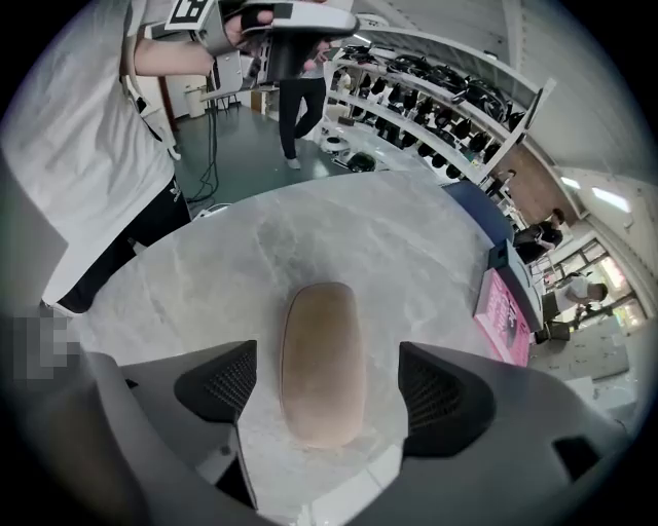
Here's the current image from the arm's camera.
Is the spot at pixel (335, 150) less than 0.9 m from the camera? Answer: No.
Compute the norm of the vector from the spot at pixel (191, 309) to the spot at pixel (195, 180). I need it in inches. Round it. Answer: Roughly 74 in in a straight line.
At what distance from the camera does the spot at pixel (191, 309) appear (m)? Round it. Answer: Roughly 0.15 m.
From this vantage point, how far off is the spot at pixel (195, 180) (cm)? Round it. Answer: Approximately 123 cm.
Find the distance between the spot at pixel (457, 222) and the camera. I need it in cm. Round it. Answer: Approximately 36 cm.
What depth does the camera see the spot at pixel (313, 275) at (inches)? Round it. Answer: The spot at pixel (313, 275) sits about 8 in away.
